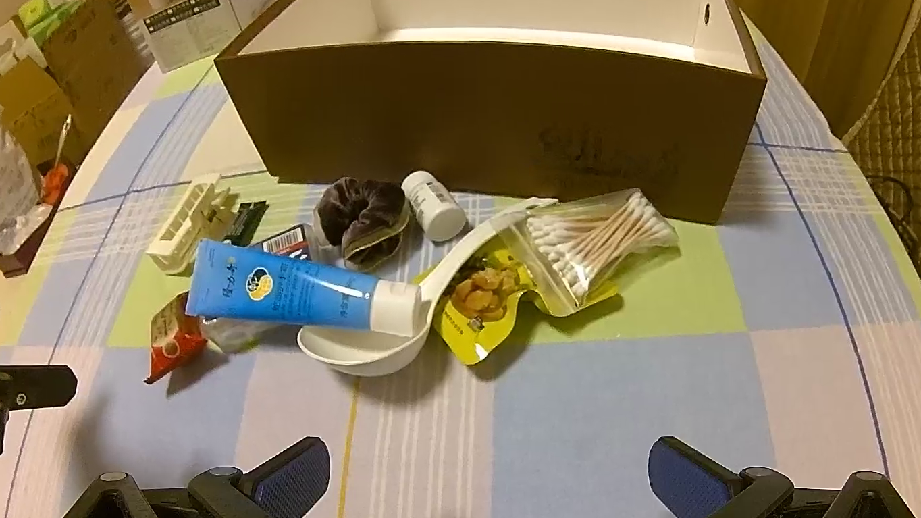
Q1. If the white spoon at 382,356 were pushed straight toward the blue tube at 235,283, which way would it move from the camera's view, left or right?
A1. left

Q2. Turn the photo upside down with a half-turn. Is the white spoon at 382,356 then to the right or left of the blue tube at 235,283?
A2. left

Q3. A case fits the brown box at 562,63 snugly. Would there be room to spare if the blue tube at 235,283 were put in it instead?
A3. yes

